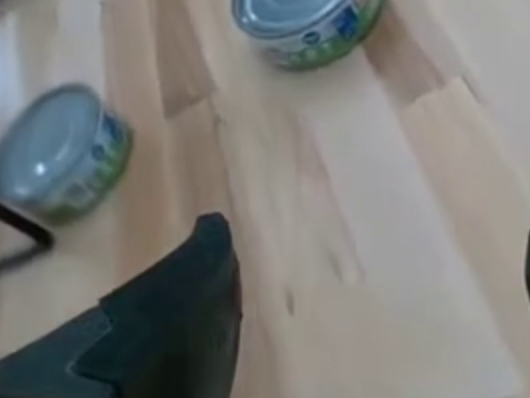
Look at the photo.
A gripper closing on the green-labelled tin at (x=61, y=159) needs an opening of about 7.9 cm.
